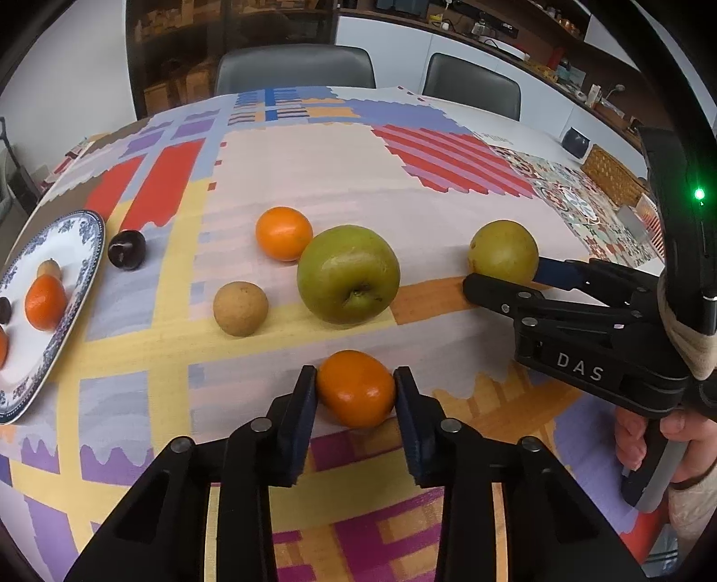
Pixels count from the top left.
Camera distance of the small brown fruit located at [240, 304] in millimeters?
The distance from the camera to the small brown fruit located at [240, 304] is 121 millimeters.
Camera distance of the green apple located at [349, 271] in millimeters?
The distance from the camera to the green apple located at [349, 271] is 116 millimeters.
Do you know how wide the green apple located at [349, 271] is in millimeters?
The real-world width of the green apple located at [349, 271] is close to 47 millimeters.
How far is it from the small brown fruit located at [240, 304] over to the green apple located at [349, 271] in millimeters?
The small brown fruit located at [240, 304] and the green apple located at [349, 271] are 53 millimeters apart.
